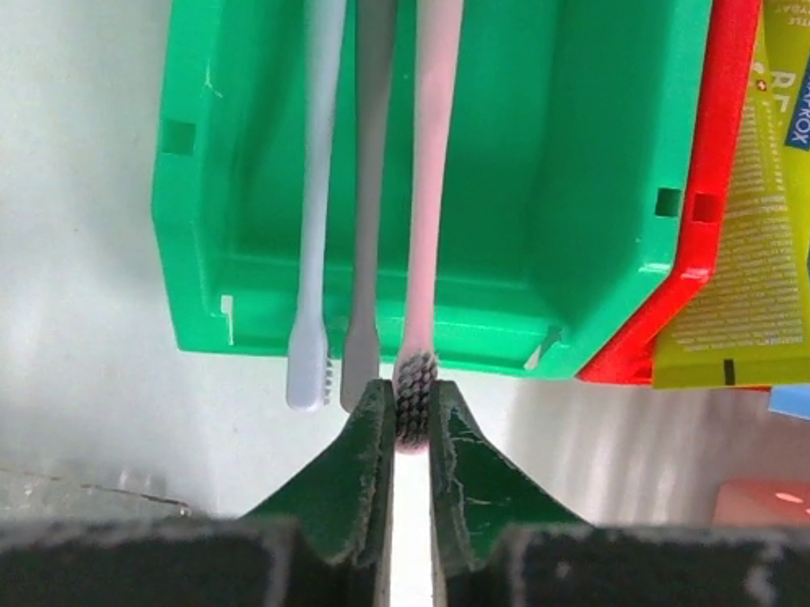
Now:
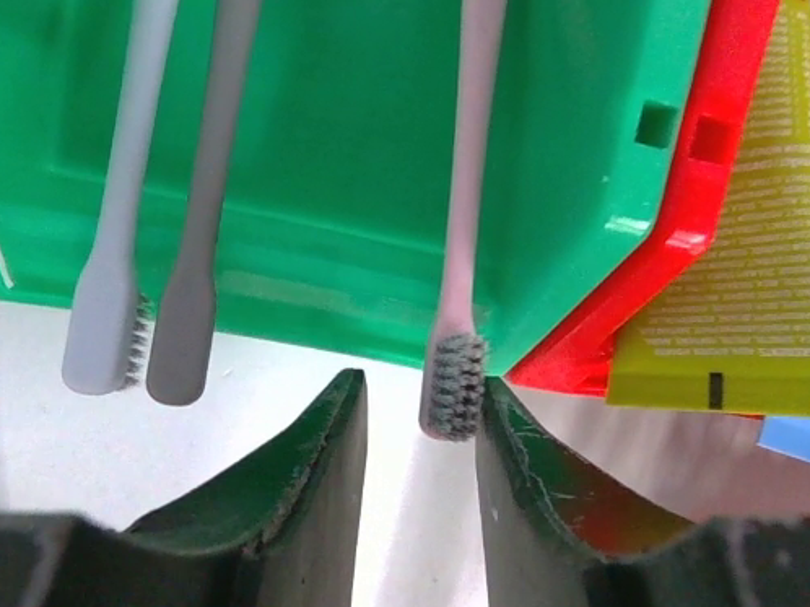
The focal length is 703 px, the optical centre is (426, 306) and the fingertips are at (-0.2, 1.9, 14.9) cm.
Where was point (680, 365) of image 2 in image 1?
[703, 356]
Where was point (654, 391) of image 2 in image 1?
[687, 376]
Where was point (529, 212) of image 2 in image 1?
[584, 259]
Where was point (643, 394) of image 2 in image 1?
[679, 380]
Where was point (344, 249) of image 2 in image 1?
[453, 295]
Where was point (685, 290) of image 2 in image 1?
[701, 303]
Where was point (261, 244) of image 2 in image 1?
[396, 297]
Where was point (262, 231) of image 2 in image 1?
[395, 287]
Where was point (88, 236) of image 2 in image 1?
[285, 303]
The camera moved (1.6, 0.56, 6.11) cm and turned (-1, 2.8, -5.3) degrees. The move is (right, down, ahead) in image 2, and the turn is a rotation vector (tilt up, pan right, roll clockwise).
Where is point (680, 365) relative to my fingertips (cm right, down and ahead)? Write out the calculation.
Same point in image 1: (703, 356)
Lens distortion: small
Corrected for the turn = (703, 356) rotated by (1, -2.8, 5.3) degrees = (659, 366)
Shift in x = 659 - 680 = -21 px
Pixels from centre = 659 - 426 = 233 px
Depth = (focal length · move right - pixels from centre · move ahead) / shift = (703 · 1.6 - 233 · 6.11) / (-21) = (1124.8 - 1423.63) / (-21) = -298.83 / (-21) = 14.2 cm
Right of the camera = (x - centre x) · depth / focal length = (680 - 426) · 14.2 / 703 = 5.1 cm
Down from the camera = (y - centre y) · depth / focal length = (365 - 306) · 14.2 / 703 = 1.2 cm
Offset = (right, down, depth) - fingertips = (5.1, 1.2, 14.2) - (-0.2, 1.9, 14.9) = (5.3, -0.7, -0.7) cm
Is that point where the fingertips would close? no
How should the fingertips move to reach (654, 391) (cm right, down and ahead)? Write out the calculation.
Same point in image 1: (687, 376)
Lens distortion: small
Corrected for the turn = (687, 376) rotated by (1, -2.8, 5.3) degrees = (641, 384)
Shift in x = 641 - 654 = -13 px
Pixels from centre = 641 - 426 = 215 px
Depth = (focal length · move right - pixels from centre · move ahead) / shift = (703 · 1.6 - 215 · 6.11) / (-13) = (1124.8 - 1313.65) / (-13) = -188.85 / (-13) = 14.5 cm
Right of the camera = (x - centre x) · depth / focal length = (654 - 426) · 14.5 / 703 = 4.7 cm
Down from the camera = (y - centre y) · depth / focal length = (391 - 306) · 14.5 / 703 = 1.8 cm
Offset = (right, down, depth) - fingertips = (4.7, 1.8, 14.5) - (-0.2, 1.9, 14.9) = (4.9, -0.1, -0.4) cm
Is that point where the fingertips would close? maybe
